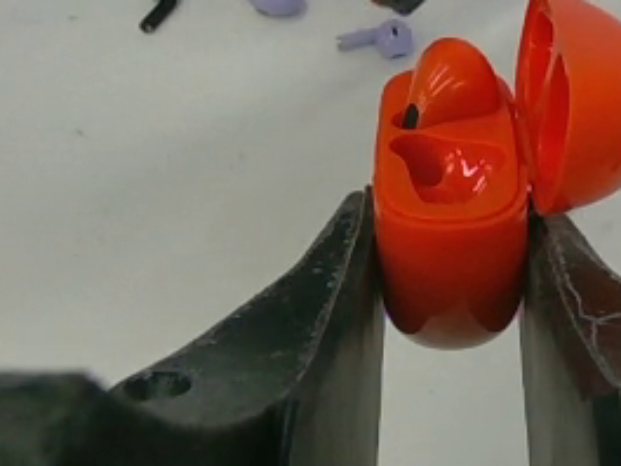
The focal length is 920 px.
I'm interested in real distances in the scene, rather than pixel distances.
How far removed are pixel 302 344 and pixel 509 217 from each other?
0.04 metres

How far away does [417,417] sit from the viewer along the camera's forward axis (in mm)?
298

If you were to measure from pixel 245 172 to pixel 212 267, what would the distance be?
42 mm

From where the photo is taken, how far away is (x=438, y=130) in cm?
13.1

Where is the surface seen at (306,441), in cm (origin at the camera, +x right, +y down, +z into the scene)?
(0.0, 1.5, 7.2)

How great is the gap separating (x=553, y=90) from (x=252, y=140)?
26.0 centimetres

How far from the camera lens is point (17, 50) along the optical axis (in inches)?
16.14

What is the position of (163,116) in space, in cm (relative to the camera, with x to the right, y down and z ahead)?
(-5.8, -4.7, 38.0)

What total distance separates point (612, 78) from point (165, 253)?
0.25m

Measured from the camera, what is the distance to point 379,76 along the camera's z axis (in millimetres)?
378

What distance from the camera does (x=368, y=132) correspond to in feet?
1.19

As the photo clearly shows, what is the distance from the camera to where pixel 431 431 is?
29.4 centimetres

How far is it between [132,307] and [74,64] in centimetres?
12.4

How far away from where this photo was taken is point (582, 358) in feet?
0.27

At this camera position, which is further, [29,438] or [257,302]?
[257,302]

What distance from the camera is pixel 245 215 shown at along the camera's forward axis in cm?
34.8

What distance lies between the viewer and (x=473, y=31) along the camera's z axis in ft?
1.27

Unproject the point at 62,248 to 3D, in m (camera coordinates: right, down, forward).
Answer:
(-0.087, 0.004, 0.351)
